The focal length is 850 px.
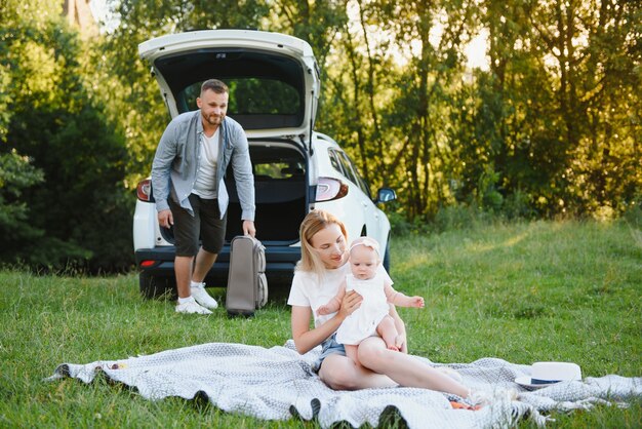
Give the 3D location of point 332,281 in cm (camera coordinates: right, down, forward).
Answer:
(6, 32, 408)

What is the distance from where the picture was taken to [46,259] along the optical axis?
20.5 meters

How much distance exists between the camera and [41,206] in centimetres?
2164

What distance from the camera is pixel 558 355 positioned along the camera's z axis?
4.95m

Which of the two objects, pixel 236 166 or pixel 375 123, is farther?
pixel 375 123

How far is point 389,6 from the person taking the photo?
13992 mm

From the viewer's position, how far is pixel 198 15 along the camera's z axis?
1383cm

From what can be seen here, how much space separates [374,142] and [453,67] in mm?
1951

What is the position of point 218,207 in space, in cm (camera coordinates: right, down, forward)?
(-76, -5, 637)

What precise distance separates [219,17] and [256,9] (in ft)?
1.98

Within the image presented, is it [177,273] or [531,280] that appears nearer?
[177,273]

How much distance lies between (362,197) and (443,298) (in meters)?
1.13

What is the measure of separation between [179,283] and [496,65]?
32.6ft

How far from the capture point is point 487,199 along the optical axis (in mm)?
14523

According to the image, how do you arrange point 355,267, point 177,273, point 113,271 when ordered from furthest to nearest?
point 113,271
point 177,273
point 355,267

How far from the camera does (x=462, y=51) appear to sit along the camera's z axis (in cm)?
1400

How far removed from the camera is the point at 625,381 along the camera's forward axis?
3934 mm

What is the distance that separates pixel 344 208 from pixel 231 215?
5.95 feet

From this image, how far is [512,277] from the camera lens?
8.28 meters

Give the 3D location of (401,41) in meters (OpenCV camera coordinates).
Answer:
(1.34, -2.88, 14.21)

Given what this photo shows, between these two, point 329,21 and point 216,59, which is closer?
point 216,59

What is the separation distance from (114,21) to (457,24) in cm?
586

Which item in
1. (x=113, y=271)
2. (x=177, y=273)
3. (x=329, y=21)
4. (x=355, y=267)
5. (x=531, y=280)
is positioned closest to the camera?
(x=355, y=267)
